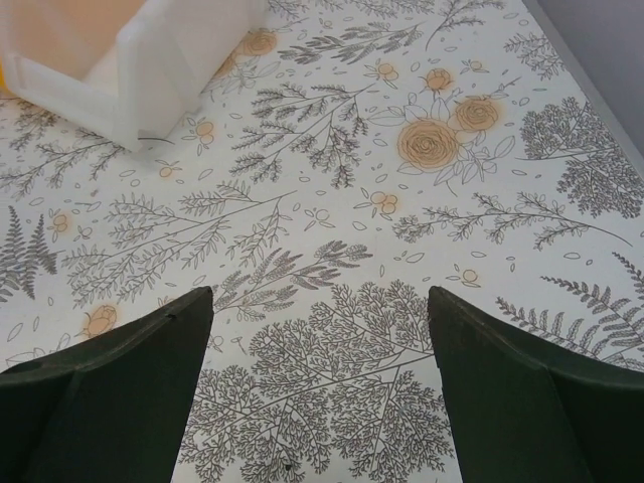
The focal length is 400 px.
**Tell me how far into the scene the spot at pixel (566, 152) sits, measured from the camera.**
The spot at pixel (566, 152) lies at roughly 9.8 in from the camera.

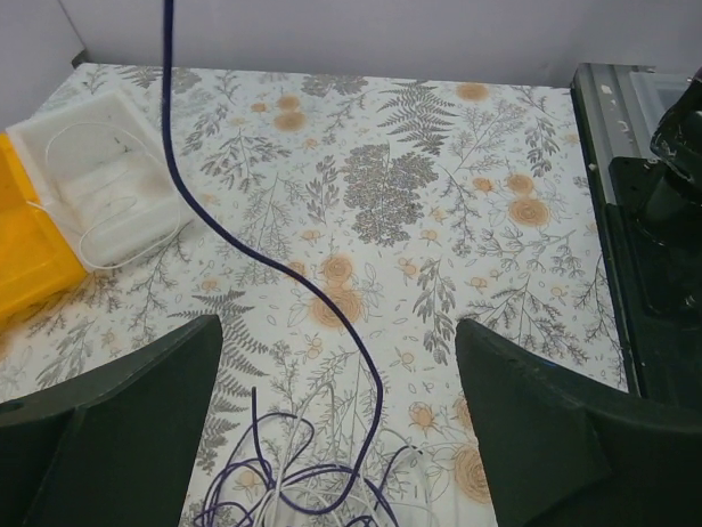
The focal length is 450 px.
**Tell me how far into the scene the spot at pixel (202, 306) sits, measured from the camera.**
The spot at pixel (202, 306) lies at roughly 15.7 in from the camera.

